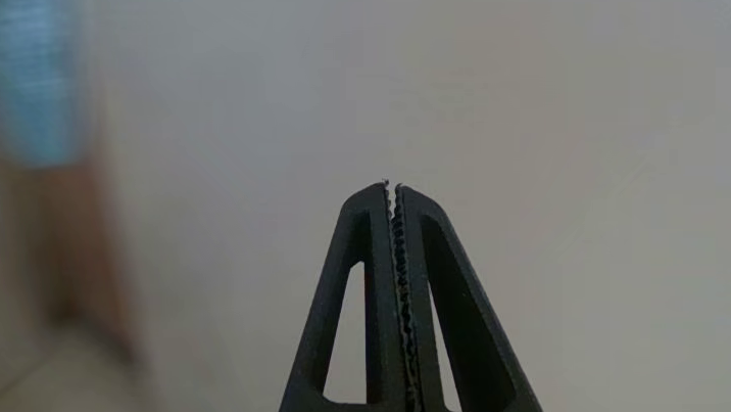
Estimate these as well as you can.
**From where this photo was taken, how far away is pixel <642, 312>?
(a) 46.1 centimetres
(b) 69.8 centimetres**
(a)

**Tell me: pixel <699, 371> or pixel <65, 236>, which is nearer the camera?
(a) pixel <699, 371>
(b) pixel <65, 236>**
(a)

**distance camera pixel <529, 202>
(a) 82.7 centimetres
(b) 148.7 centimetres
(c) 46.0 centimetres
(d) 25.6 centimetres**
(c)

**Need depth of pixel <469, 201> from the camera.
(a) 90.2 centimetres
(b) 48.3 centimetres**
(b)

